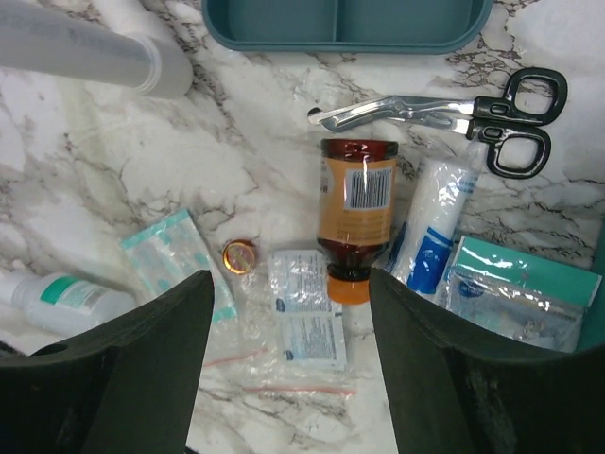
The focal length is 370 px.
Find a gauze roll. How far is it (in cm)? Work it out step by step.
Position in the image: (446, 183)
Opposite edges: (408, 216), (453, 233)
Apparent span = √((453 − 408)² + (233 − 216)²) = 48 px
Physical span ≈ 2.7 cm
Distance = focal length × physical span / apparent span = 370 × 2.7 / 48 = 20.8 cm
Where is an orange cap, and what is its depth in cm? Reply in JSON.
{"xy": [345, 292], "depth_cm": 22.8}
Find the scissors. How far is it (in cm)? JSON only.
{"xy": [496, 122], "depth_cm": 21.6}
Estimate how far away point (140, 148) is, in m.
0.273
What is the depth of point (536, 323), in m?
0.218
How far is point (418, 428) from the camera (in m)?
0.087
